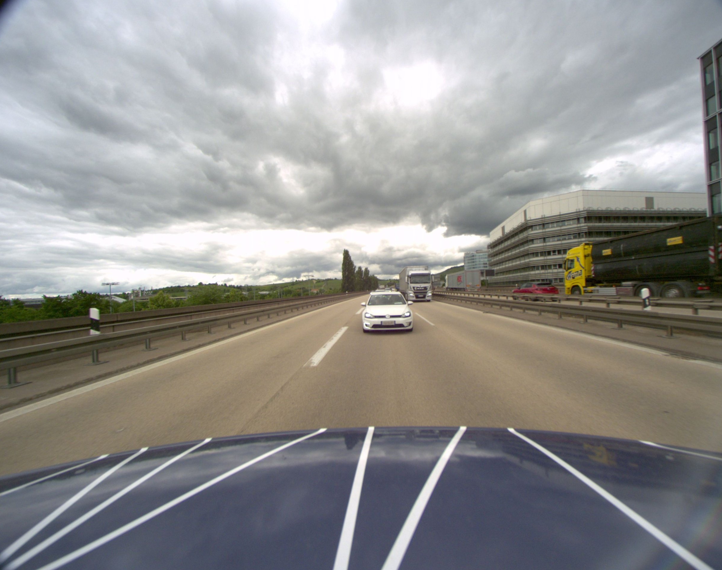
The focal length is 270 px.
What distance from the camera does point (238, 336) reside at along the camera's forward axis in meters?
10.4

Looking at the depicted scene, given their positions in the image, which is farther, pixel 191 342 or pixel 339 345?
pixel 191 342

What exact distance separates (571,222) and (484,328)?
9040cm

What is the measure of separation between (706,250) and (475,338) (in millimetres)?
11574

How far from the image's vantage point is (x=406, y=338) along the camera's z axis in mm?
9051

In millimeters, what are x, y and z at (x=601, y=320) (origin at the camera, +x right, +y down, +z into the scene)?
(7262, 1084, 7856)

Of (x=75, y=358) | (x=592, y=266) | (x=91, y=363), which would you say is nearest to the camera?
(x=75, y=358)

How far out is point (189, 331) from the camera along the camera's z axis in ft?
28.1

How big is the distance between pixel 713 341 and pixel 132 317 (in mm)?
14894

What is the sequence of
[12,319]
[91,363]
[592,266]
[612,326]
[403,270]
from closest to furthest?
[91,363]
[612,326]
[592,266]
[403,270]
[12,319]

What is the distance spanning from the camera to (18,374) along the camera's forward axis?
4.61 meters

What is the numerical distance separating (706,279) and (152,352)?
2170 centimetres

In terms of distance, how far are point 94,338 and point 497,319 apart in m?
14.5

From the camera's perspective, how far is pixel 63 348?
644cm

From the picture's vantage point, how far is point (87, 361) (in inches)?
273

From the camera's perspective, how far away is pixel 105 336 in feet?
24.0

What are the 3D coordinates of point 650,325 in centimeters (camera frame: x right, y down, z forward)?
(721, 101, 642)

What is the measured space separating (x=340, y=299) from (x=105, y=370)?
3311 cm

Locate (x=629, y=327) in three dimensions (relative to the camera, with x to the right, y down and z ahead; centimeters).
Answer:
(825, 132, 794)

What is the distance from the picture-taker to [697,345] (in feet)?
19.6

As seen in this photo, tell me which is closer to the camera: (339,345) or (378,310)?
(339,345)

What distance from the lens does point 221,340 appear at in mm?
9437

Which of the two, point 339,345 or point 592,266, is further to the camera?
point 592,266
